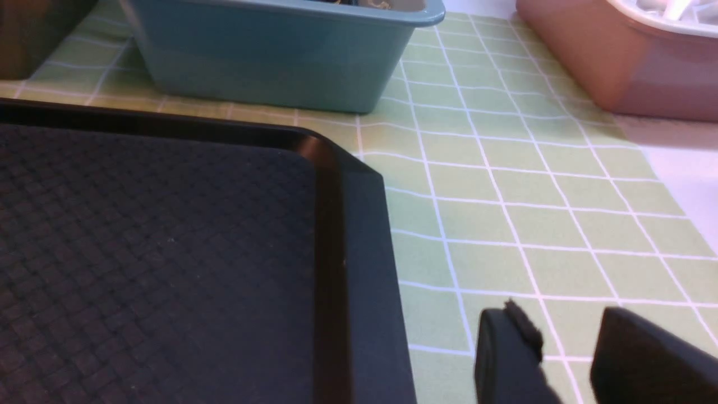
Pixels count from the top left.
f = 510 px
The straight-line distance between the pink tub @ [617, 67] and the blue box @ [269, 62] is 0.299 m.
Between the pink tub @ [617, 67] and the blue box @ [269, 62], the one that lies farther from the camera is the pink tub.
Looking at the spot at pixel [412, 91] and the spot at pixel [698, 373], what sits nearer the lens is the spot at pixel [698, 373].
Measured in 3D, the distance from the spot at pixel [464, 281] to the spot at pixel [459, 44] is 0.328 m.
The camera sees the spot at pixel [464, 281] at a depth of 0.301 m.
